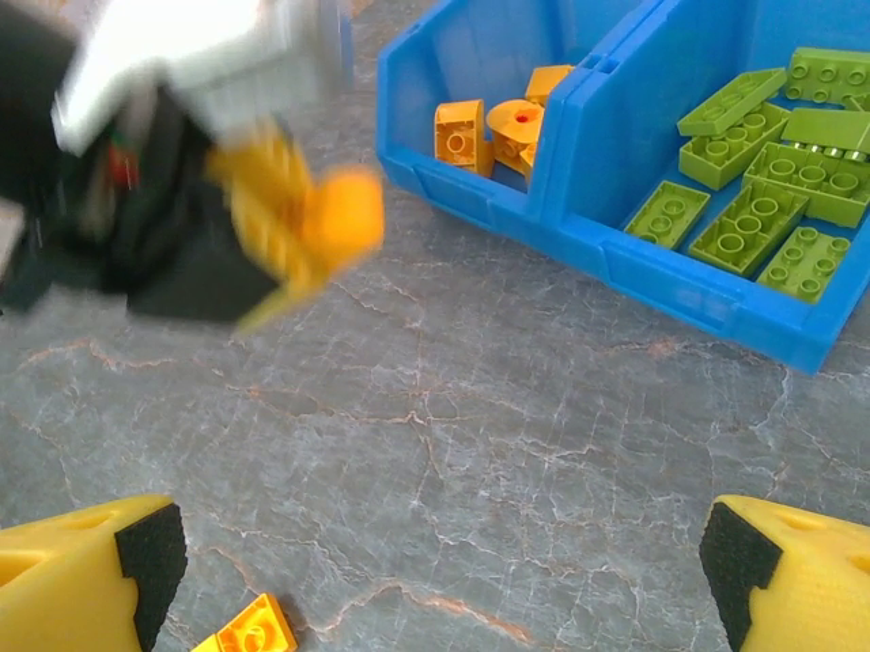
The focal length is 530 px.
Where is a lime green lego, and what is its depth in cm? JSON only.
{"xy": [766, 211], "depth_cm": 30.7}
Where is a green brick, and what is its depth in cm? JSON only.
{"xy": [674, 207], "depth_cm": 33.4}
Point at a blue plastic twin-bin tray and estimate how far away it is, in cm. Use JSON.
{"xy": [654, 57], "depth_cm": 28.5}
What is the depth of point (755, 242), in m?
0.297
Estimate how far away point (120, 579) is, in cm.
7.7
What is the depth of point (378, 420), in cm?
33.1
